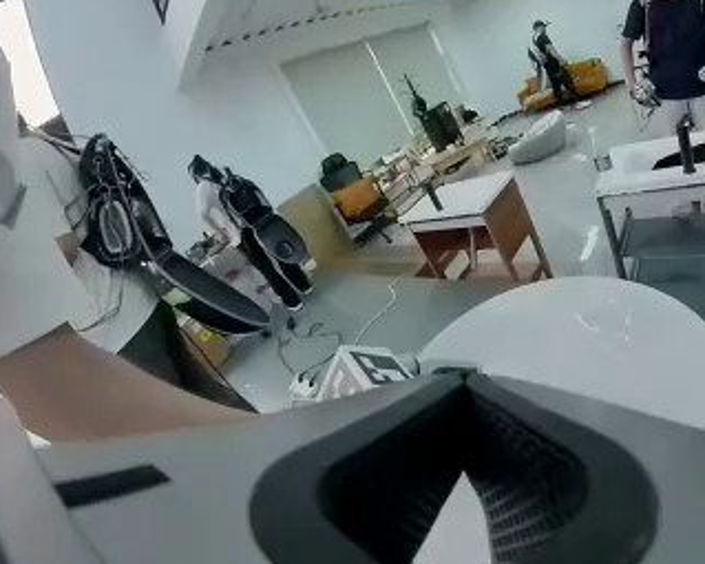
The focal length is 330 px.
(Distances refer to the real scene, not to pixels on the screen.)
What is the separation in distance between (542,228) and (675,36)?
1.714 m

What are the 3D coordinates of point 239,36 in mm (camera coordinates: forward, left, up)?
(3497, 1564, 2810)

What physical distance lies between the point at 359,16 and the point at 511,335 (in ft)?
18.497

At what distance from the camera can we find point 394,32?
4.553 meters

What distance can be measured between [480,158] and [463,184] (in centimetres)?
327.6

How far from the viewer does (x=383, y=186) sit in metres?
4.639

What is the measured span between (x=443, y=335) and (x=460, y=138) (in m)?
4.809

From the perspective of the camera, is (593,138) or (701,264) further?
(593,138)

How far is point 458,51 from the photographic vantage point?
4.970 metres

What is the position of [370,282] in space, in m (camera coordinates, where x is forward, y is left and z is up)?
(2.762, -0.139, -0.001)

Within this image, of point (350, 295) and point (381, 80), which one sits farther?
point (381, 80)

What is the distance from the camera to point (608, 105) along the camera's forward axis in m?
3.526

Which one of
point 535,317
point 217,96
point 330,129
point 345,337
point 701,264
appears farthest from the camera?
point 330,129

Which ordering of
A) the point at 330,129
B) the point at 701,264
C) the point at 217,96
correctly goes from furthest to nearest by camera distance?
the point at 330,129 → the point at 217,96 → the point at 701,264

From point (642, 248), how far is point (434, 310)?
1.167 metres

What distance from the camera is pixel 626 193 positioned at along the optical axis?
0.879m

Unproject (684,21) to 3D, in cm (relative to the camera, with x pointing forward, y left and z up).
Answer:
(72.5, -147.9, 121.9)

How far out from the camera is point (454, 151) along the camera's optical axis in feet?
14.214

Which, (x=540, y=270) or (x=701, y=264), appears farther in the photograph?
(x=540, y=270)

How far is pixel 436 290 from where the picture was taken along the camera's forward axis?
6.702 feet

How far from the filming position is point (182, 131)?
3585 millimetres

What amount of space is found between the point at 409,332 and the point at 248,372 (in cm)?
151.4

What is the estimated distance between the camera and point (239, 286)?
3362 mm
